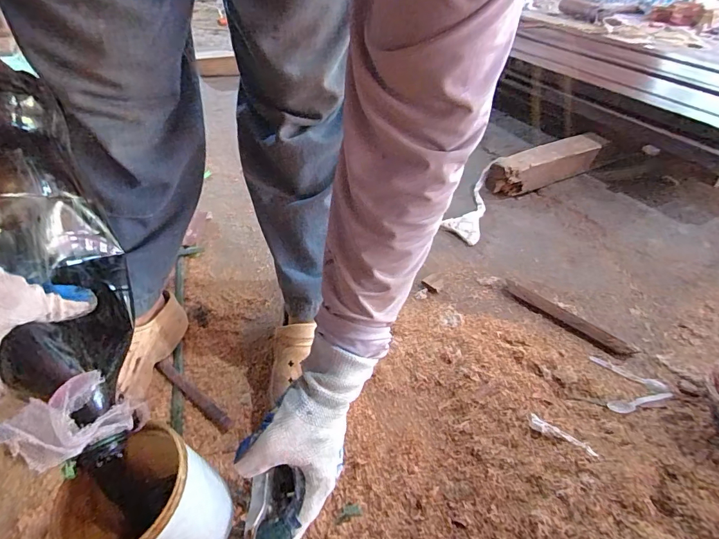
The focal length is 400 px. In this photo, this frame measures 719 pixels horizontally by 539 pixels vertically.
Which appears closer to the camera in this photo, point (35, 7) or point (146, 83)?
point (35, 7)

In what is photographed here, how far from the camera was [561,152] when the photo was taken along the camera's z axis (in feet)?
3.922

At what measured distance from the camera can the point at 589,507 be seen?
51.0 cm

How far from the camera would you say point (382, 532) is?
20.09 inches

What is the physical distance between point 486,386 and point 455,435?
0.341ft

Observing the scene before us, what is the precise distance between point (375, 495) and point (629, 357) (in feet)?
1.816

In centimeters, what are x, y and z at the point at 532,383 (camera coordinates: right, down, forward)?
(29.2, 19.2, 68.2)

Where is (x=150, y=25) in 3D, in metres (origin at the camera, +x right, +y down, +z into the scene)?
(-0.224, -0.262, 0.434)

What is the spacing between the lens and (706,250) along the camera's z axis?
1080 mm

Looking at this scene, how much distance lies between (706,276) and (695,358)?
343mm

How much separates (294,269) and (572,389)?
51.4 centimetres

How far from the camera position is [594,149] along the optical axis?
1186 mm

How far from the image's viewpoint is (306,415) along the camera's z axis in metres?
0.312

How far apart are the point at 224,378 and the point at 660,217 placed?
124.3cm

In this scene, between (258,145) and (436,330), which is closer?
(258,145)

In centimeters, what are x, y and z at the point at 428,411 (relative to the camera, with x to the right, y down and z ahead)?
(11.0, 22.8, 64.5)

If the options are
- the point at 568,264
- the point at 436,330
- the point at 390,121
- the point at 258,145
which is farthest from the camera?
the point at 568,264

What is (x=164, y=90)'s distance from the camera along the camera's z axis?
1.632ft

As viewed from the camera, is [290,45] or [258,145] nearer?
[290,45]

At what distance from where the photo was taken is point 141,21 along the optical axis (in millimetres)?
423

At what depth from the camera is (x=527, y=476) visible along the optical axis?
551mm

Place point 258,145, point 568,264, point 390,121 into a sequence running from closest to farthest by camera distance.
point 390,121 → point 258,145 → point 568,264

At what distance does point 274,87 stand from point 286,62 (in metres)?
0.033
